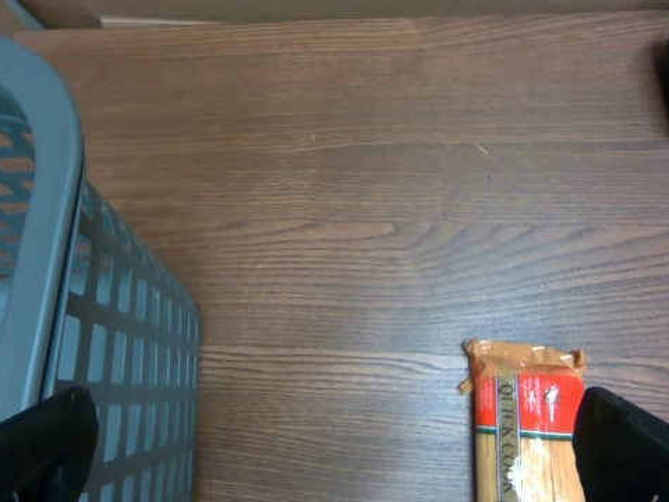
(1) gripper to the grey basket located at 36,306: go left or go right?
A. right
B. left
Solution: B
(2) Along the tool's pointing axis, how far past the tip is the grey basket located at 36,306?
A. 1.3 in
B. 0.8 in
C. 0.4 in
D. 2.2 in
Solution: D
